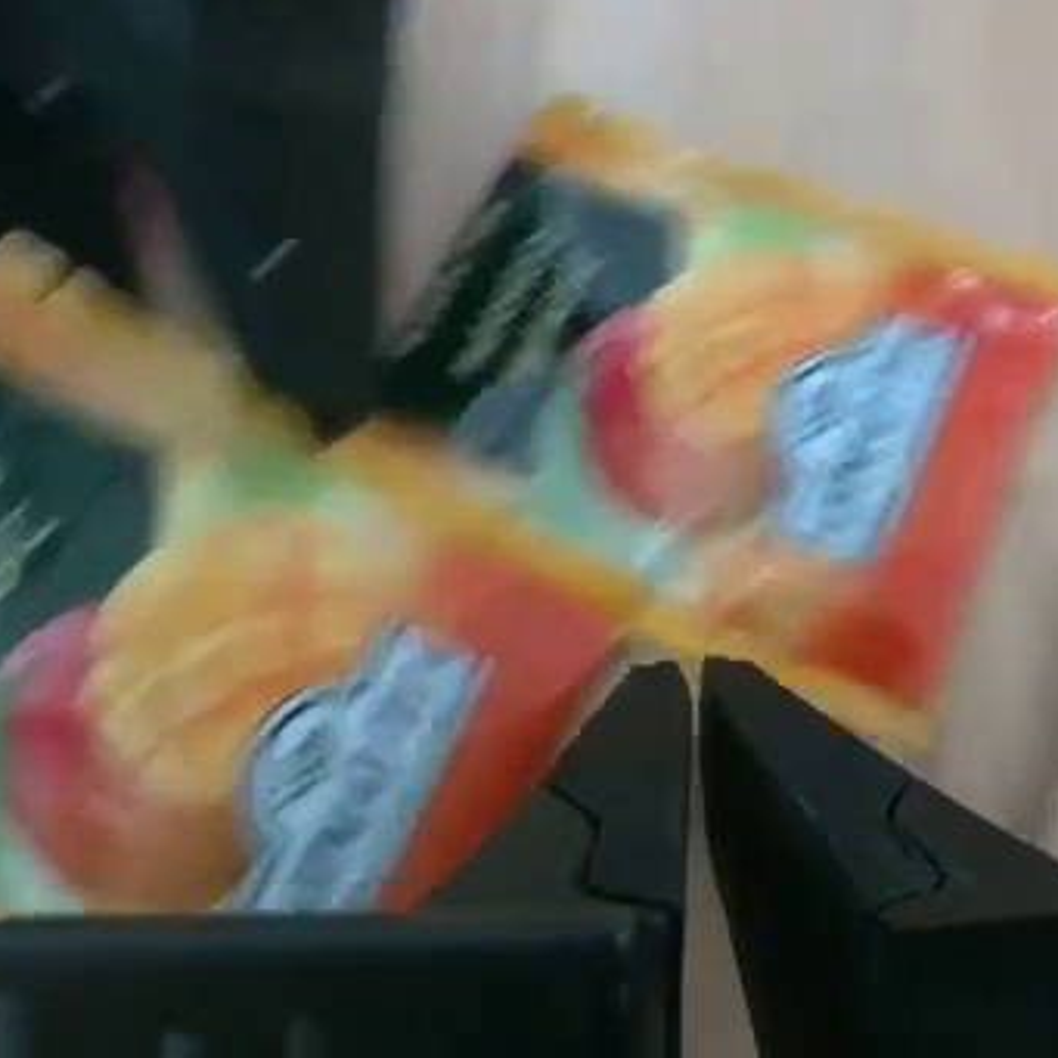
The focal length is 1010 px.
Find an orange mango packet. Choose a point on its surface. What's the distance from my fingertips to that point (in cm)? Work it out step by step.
Where the fingertips would meet: pixel (682, 685), depth ~ 11.0 cm
Orange mango packet: pixel (736, 364), depth ~ 11.9 cm
Ahead = object depth - fingertip depth = 11.9 - 11.0 = 0.9 cm
Right of the fingertips ~ 0.7 cm
Down from the fingertips ~ -3.6 cm
Total distance = sqrt(ahead**2 + right**2 + down**2) = sqrt(0.9**2 + 0.7**2 + (-3.6)**2) = 3.8 cm
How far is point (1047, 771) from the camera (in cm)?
10.5
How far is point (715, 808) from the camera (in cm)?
9.7
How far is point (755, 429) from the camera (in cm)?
11.6
